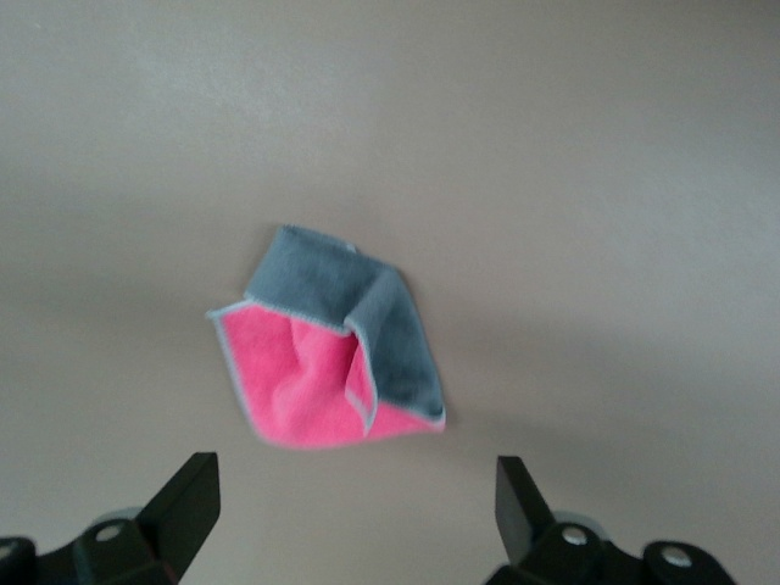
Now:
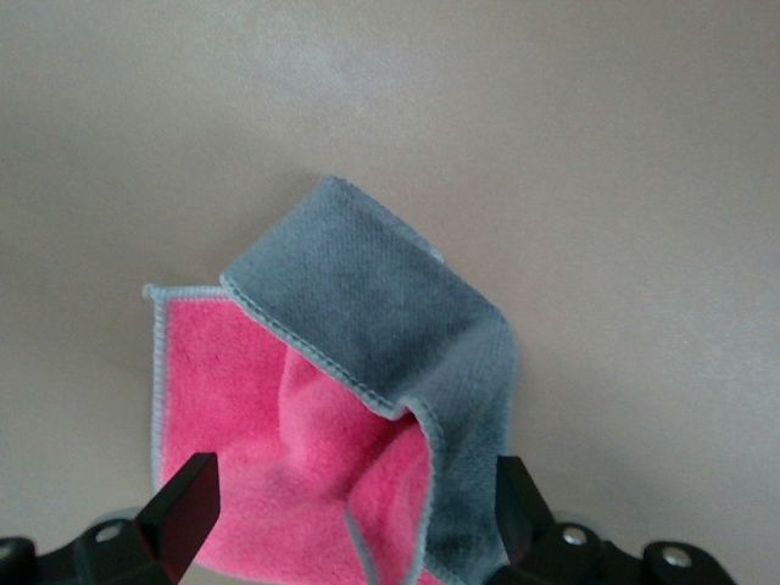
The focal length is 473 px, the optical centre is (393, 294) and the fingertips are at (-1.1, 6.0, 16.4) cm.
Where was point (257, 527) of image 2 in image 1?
[306, 417]
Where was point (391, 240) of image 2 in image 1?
[321, 248]
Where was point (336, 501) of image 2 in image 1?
[341, 390]
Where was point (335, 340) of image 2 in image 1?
[311, 306]
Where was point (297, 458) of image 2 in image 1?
[313, 373]
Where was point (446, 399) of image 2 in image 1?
[366, 315]
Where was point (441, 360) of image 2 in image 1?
[364, 298]
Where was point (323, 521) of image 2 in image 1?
[338, 402]
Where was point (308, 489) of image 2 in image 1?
[324, 387]
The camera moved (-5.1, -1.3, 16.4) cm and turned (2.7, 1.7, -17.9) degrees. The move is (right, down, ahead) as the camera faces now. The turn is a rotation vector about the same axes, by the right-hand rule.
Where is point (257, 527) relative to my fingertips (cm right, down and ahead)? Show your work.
In image 1: (306, 417)
Lens distortion: small
Without the rotation = (306, 417) rotated by (-2.7, -1.7, 17.9) degrees = (253, 406)
Disparity in y = 406 - 527 = -121 px
Pixels from centre = 406 - 294 = 112 px
Depth = (focal length * move down - pixels from centre * move ahead) / disparity = (473 * (-1.3) - 112 * 16.4) / (-121) = (-614.9 - 1836.8) / (-121) = -2451.7 / (-121) = 20.3 cm
Right of the camera = (x - centre x) * depth / focal length = (257 - 393) * 20.3 / 473 = -5.8 cm
Down from the camera = (y - centre y) * depth / focal length = (527 - 294) * 20.3 / 473 = 10.0 cm
From the fingertips = (right, down, depth) - fingertips = (-5.8, 10.0, 20.3) - (-1.1, 6.0, 16.4) = (-4.7, 4.0, 3.9) cm
Is that point where the fingertips would close? no
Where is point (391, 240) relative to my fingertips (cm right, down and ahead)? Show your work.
In image 1: (321, 248)
Lens distortion: small
Without the rotation = (321, 248) rotated by (-2.7, -1.7, 17.9) degrees = (321, 248)
Disparity in x = 321 - 391 = -70 px
Pixels from centre = 321 - 393 = -72 px
Depth = (focal length * move right - pixels from centre * move ahead) / disparity = (473 * (-5.1) - (-72) * 16.4) / (-70) = (-2412.3 - (-1180.8)) / (-70) = -1231.5 / (-70) = 17.6 cm
Right of the camera = (x - centre x) * depth / focal length = (391 - 393) * 17.6 / 473 = -0.1 cm
Down from the camera = (y - centre y) * depth / focal length = (240 - 294) * 17.6 / 473 = -2.0 cm
From the fingertips = (right, down, depth) - fingertips = (-0.1, -2.0, 17.6) - (-1.1, 6.0, 16.4) = (1.0, -8.0, 1.2) cm
Is that point where the fingertips would close? no
